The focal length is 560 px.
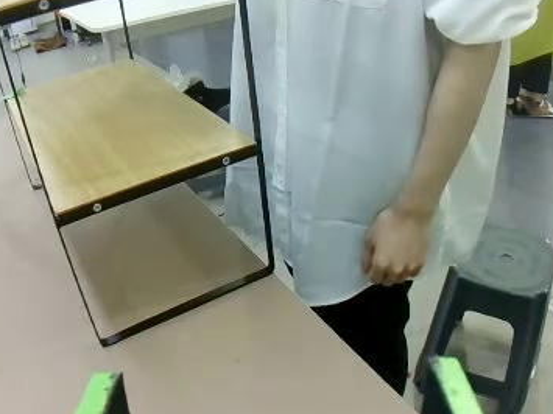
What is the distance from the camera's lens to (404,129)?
0.659 metres

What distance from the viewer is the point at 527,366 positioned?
124.0 cm

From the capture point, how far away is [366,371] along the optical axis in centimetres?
49.4

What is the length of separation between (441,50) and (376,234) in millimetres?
236

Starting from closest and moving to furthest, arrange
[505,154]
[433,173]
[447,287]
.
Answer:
[433,173] → [447,287] → [505,154]

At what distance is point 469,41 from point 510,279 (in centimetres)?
80.9

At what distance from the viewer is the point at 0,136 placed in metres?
1.036

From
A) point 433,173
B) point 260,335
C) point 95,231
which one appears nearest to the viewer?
point 260,335

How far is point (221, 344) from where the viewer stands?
1.763 feet

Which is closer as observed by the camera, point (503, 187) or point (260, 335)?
point (260, 335)

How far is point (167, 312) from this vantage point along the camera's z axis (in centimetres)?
57.4

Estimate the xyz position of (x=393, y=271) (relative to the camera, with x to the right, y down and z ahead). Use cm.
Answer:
(14.3, 7.8, 67.4)

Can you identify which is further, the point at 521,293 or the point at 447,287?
the point at 447,287

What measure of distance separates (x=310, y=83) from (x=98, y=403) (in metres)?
0.604

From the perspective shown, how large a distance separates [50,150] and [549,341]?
1479mm

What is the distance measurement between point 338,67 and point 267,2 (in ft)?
0.489

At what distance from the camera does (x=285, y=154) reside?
0.747 metres

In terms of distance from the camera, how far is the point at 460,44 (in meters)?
0.580

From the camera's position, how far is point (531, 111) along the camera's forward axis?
112.36 inches

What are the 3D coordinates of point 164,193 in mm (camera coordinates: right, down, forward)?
(-160, -19, 791)

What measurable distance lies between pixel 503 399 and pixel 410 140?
94.8cm

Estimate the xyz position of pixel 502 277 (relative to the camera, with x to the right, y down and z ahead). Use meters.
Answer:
(0.525, 0.162, 1.226)

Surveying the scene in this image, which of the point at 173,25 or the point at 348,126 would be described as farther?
the point at 173,25
